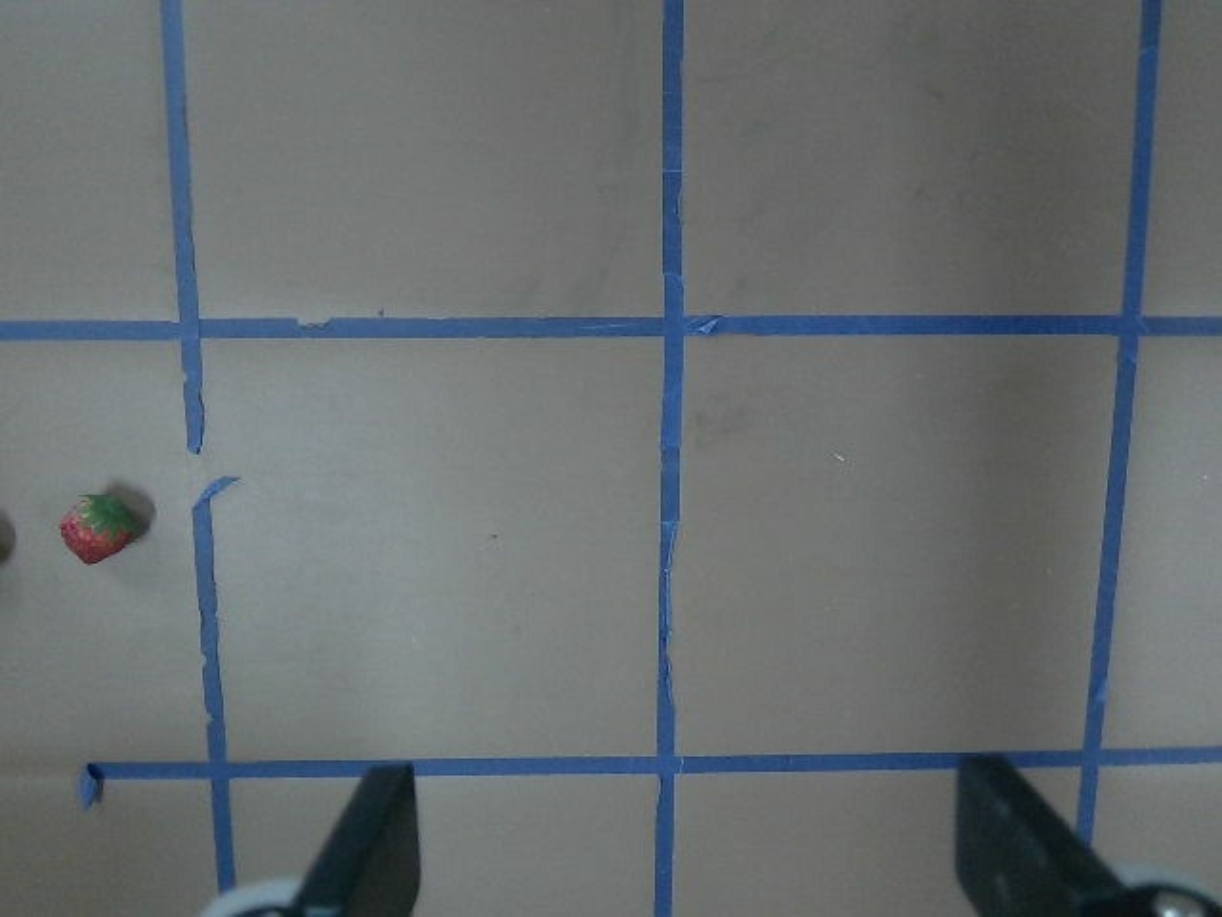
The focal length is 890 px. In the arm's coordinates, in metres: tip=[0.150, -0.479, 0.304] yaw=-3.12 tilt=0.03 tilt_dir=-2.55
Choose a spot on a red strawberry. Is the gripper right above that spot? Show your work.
Red strawberry: pixel (100, 526)
Spot straight below the gripper: (626, 521)
Gap right in the picture ~ -0.259 m
Gap up in the picture ~ 0.008 m
Picture right, in the arm's axes = (cos(yaw), sin(yaw)) = (cos(-3.12), sin(-3.12)) = (-1.000, -0.022)
Picture up, in the arm's axes = (-sin(yaw), cos(yaw)) = (0.022, -1.000)
Move = gap right * picture right + gap up * picture up = -0.259 * (-1.000, -0.022) + 0.008 * (0.022, -1.000) = (0.259, -0.002) m
Target = tip + move = (0.150, -0.479) + (0.259, -0.002) = (0.409, -0.481) m
Distance to move = sqrt(0.259**2 + (-0.002)**2) = 0.259 m
Lined up (within 0.02 m)? 0.259 >= 0.02, so no
